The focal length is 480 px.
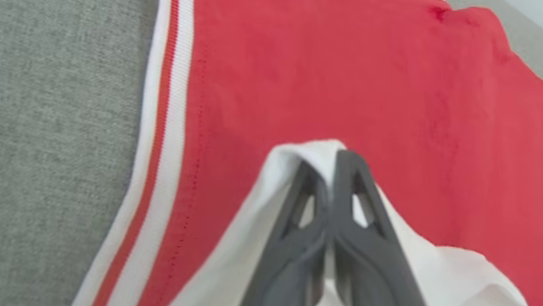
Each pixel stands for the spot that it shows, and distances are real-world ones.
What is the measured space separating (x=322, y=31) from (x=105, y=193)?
10.9 cm

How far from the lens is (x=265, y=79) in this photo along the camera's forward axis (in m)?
0.172

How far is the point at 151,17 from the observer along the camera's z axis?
6.32 inches

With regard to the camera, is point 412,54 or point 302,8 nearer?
point 302,8

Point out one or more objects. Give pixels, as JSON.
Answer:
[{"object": "sleeve", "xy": [452, 282]}]

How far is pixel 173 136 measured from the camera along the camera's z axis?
14.9 cm

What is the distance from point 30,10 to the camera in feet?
0.455

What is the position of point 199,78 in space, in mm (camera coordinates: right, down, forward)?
(-23, -24, 158)

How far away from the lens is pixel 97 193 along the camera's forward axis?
0.449 ft

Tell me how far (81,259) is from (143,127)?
40mm

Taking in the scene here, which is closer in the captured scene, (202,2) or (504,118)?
(202,2)

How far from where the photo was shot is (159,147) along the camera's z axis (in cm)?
14.6

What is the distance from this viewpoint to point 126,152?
0.144 m

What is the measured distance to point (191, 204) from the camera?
0.145 metres

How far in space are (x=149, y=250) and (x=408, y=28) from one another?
0.173m

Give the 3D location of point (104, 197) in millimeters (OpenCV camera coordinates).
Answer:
(-45, 12, 138)

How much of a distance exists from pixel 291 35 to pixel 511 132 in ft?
0.573

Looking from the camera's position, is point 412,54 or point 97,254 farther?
point 412,54
